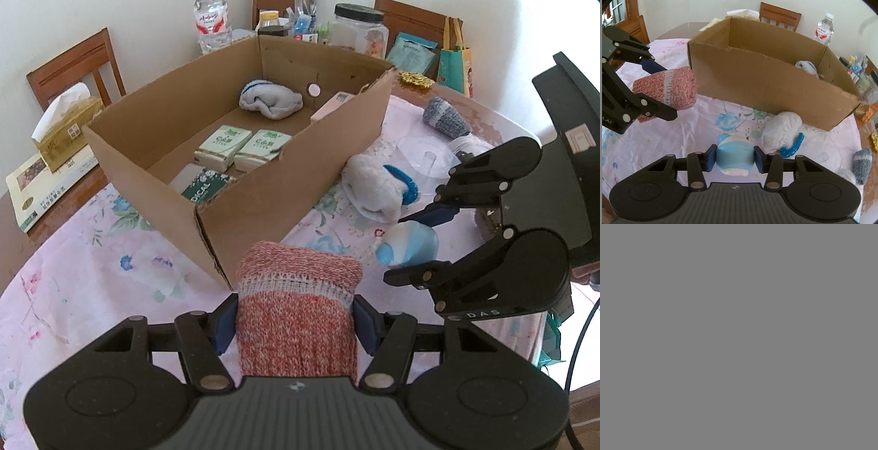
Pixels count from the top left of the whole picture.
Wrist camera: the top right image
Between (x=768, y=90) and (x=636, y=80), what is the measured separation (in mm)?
182

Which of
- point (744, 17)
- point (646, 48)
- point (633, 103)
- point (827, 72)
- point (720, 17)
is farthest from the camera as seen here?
point (720, 17)

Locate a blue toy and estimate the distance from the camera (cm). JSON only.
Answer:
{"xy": [735, 158], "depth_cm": 11.5}

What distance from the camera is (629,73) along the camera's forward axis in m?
0.26

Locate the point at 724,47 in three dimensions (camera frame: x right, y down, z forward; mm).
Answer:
(-30, -192, 308)

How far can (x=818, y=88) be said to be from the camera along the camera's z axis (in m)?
0.15

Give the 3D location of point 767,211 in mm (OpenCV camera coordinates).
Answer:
(13, 36, 39)

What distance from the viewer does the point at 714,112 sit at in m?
0.22

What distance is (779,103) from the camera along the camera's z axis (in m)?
0.20

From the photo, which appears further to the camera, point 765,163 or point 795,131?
point 795,131

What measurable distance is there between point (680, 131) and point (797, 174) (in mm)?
176

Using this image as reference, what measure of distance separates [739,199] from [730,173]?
0.07 metres

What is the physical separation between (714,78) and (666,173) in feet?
0.53

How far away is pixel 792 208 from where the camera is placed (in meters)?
0.04

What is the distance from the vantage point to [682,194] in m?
0.05

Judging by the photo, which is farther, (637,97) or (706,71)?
(706,71)

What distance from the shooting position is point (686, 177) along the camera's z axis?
0.495 feet

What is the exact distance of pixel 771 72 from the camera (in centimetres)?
15.3
